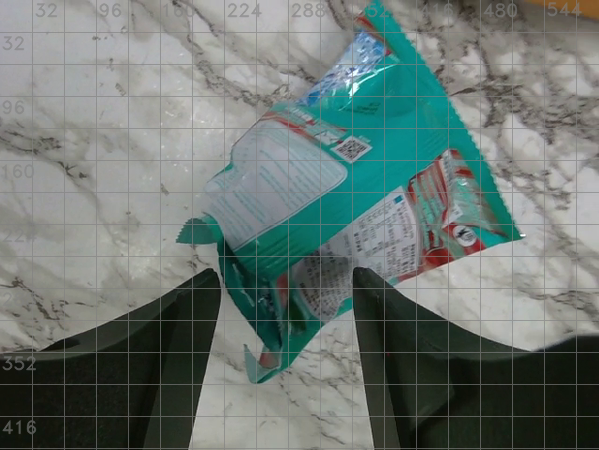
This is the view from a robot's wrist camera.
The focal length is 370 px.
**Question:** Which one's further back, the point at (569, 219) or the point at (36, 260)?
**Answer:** point at (569, 219)

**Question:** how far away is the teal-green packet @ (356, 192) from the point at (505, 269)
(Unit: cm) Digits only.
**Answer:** 13.7

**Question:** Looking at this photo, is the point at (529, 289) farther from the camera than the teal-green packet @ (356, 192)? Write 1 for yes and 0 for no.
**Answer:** 1

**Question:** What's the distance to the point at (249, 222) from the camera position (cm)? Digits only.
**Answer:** 13.2

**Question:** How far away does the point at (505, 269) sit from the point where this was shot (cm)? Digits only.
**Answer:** 22.3

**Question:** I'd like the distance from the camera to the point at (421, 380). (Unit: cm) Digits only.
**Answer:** 6.6

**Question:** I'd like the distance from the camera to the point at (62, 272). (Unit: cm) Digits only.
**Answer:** 19.1

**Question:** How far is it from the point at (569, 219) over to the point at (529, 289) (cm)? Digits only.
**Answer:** 4.9

